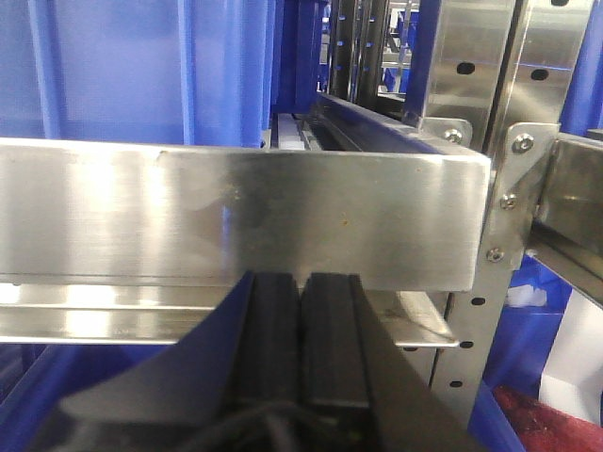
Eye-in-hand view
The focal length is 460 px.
The spot at <443, 109> and the spot at <220, 298>: which is further from the camera?

Looking at the spot at <443, 109> and the spot at <220, 298>, the one further back is the spot at <443, 109>.

Give me the direct distance from the spot at <107, 394> to the shelf rail at <235, 212>.

Straight-line distance, the spot at <107, 394> to the shelf rail at <235, 212>: 15.6 cm.

What's the depth of the shelf rail at <235, 212> in this frame?

The camera depth at the shelf rail at <235, 212> is 21.8 cm.

